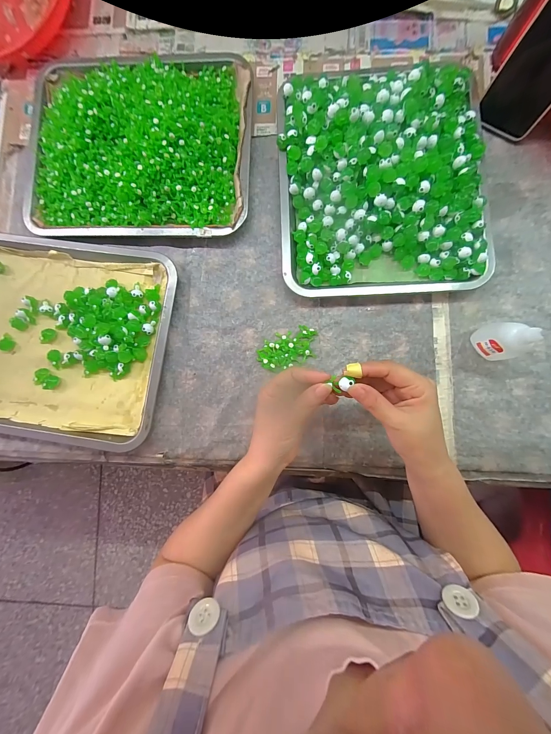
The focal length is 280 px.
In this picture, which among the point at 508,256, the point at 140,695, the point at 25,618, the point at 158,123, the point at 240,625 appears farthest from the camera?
the point at 25,618

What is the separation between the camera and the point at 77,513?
3.601 ft

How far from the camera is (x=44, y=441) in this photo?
1.217ft

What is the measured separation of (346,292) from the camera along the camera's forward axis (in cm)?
37.1

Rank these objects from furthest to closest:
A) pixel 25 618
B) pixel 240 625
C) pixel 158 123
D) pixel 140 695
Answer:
pixel 25 618 > pixel 158 123 > pixel 240 625 > pixel 140 695

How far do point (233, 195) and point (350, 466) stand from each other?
0.388m

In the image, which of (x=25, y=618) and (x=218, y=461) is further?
(x=25, y=618)

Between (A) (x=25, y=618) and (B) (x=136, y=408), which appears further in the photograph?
(A) (x=25, y=618)

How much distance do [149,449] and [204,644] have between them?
0.221 m

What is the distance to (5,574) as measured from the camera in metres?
1.101

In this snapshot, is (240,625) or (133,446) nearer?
(240,625)

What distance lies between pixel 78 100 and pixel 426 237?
48.0 cm

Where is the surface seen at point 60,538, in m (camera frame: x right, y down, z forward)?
(-0.847, 0.672, 1.110)

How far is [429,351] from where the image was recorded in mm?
364

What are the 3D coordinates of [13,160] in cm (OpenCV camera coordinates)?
(-38.3, -30.2, 39.5)

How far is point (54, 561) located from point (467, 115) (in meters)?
1.716

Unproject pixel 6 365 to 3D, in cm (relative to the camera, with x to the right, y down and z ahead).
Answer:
(-37.0, -0.3, 38.0)

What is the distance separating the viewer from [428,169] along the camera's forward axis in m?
0.320

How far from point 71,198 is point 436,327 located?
0.516 m

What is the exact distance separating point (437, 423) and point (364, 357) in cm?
12.6

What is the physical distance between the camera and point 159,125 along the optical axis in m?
0.331

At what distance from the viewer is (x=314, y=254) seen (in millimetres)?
352

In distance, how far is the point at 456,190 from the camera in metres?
0.335
